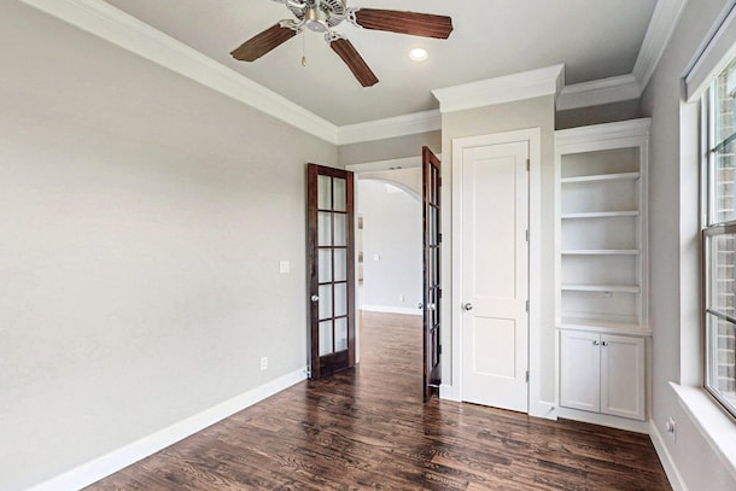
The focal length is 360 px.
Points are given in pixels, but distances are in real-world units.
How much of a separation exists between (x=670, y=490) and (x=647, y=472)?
170 millimetres

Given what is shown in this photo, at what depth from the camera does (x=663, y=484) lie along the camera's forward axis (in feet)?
6.80

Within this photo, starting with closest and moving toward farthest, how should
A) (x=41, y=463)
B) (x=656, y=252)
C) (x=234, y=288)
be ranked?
(x=41, y=463) < (x=656, y=252) < (x=234, y=288)

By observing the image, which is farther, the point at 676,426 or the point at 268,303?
the point at 268,303

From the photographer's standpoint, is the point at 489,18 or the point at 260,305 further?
the point at 260,305

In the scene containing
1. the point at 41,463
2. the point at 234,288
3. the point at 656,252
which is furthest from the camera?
the point at 234,288

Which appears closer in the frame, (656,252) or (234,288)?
(656,252)

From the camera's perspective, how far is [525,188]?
302cm

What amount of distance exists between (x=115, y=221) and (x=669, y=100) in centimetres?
352

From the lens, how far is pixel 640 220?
2725mm

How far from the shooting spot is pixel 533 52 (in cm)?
264

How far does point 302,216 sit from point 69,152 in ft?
6.93

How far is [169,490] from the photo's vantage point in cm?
212

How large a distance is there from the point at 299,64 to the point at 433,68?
1066 millimetres

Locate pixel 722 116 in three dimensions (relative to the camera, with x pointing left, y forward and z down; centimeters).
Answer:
(-170, 171, -62)

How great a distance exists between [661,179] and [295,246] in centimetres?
312

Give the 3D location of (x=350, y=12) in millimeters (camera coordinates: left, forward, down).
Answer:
(78, 1638, -1051)

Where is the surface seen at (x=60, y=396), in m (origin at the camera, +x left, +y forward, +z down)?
(1.72, 2.04, 0.85)

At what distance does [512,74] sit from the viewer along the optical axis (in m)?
2.95

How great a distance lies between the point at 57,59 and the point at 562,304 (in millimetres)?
4029

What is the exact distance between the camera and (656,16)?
7.05ft

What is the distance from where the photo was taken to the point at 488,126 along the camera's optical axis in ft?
10.4

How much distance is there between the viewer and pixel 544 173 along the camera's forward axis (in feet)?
9.74
